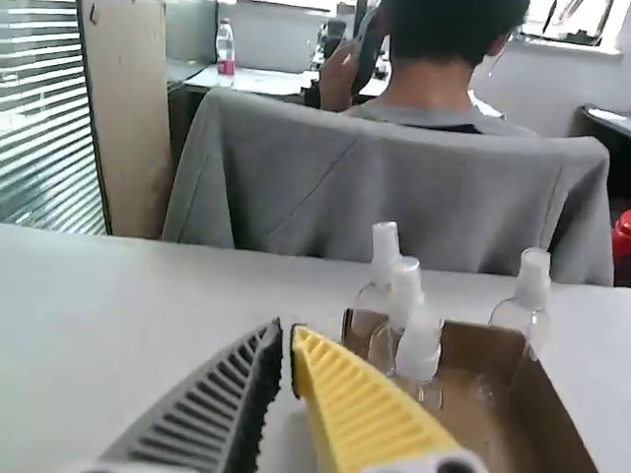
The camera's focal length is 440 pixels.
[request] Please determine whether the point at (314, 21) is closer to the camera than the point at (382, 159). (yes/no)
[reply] No
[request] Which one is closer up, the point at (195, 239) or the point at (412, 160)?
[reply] The point at (412, 160)
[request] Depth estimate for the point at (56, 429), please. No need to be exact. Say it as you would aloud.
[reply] Three hundred forty-nine millimetres
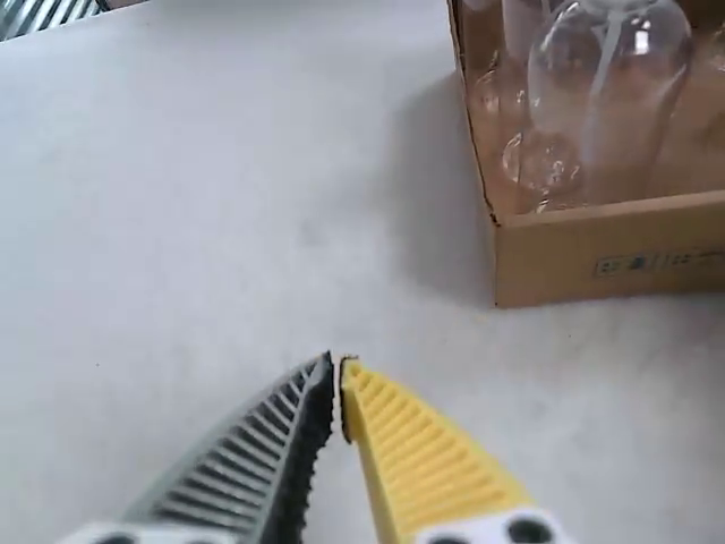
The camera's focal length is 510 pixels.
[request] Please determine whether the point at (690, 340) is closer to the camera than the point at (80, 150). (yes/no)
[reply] Yes
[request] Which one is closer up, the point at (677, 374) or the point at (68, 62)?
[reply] The point at (677, 374)
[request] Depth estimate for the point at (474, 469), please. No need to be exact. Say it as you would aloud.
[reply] Ninety-two millimetres
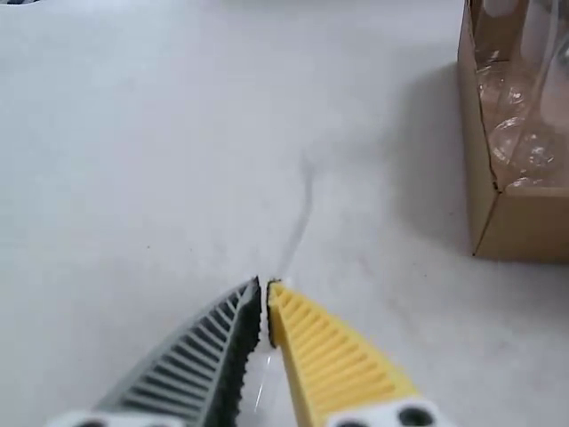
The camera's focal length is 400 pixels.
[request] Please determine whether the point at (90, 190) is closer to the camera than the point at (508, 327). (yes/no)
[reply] No
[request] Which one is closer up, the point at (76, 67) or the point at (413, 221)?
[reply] The point at (413, 221)
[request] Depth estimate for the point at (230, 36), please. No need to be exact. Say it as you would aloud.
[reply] Three hundred fifty-six millimetres
